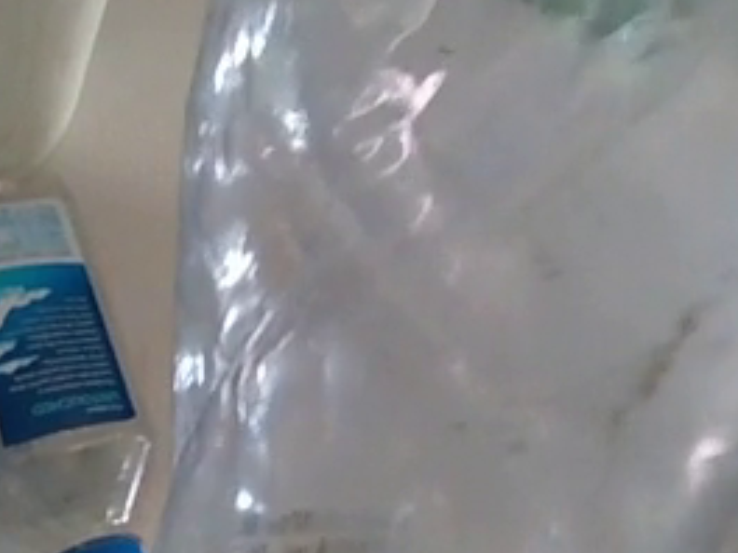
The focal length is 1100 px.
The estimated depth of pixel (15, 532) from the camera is 33.1 centimetres.
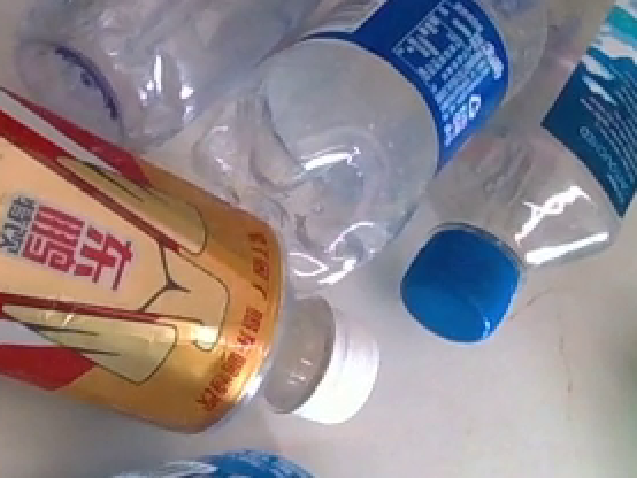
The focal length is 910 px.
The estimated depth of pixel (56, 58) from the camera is 21.1 centimetres.
